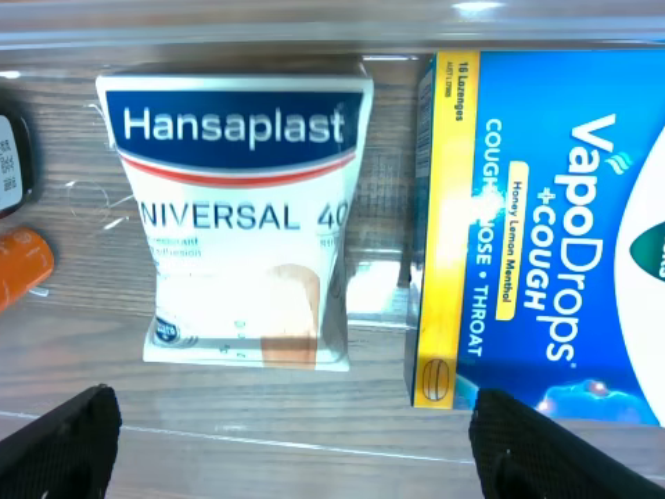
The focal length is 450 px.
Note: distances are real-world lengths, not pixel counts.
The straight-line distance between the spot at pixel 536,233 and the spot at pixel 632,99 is 43 mm.
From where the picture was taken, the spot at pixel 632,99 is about 129 mm away.
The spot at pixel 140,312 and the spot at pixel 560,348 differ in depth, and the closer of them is the spot at pixel 560,348.
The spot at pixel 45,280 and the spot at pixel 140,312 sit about 49 mm from each other.
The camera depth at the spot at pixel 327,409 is 226 mm.
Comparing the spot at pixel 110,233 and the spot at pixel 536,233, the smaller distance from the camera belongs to the spot at pixel 536,233.
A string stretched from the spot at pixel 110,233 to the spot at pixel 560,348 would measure 180 mm.
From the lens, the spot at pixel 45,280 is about 205 mm away.
